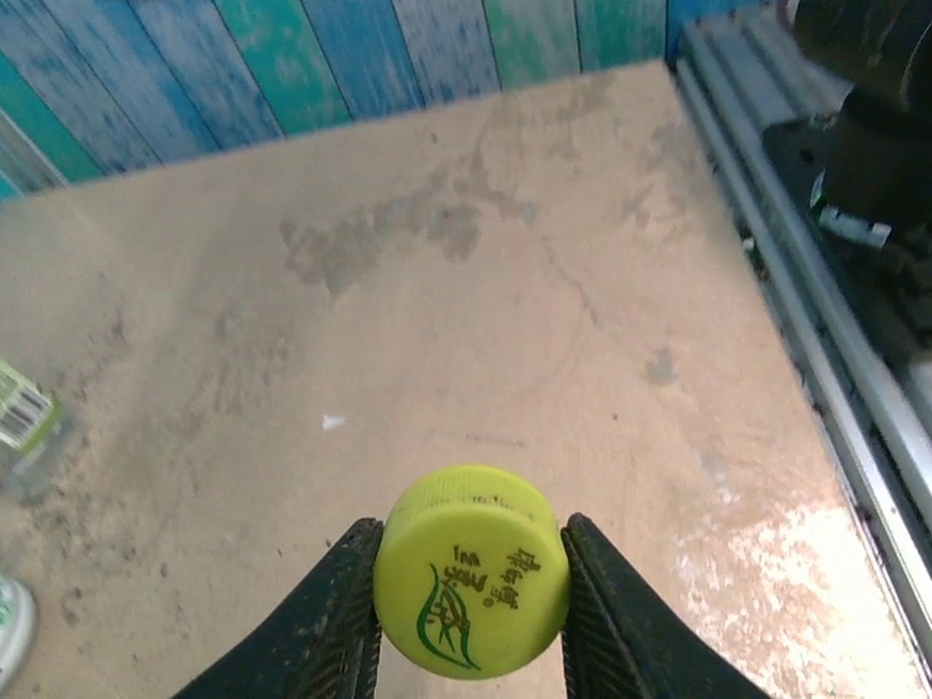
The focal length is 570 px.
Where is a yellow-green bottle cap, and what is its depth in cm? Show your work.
Location: (471, 568)
Edges: (374, 572), (568, 572)
Apparent size = 568 - 374 = 194 px
Physical size ≈ 2.8 cm
Depth = focal length · physical size / apparent size = 570 · 2.8 / 194 = 8.2 cm
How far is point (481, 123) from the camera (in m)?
0.486
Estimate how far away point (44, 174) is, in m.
0.662
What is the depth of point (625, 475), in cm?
25.2
